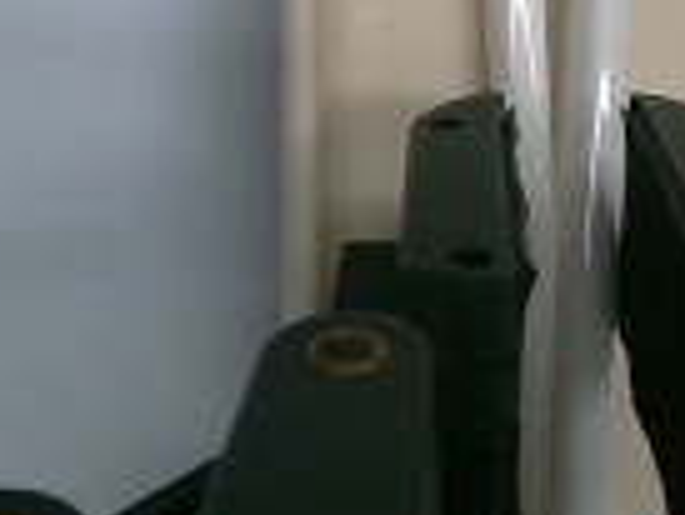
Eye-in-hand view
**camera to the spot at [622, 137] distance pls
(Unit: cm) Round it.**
10 centimetres

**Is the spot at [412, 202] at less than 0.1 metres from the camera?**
yes

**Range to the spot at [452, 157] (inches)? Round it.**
4 inches

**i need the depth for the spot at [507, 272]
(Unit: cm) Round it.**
8 centimetres

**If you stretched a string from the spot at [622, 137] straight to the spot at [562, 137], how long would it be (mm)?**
6 millimetres

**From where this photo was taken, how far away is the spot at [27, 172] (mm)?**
107 millimetres

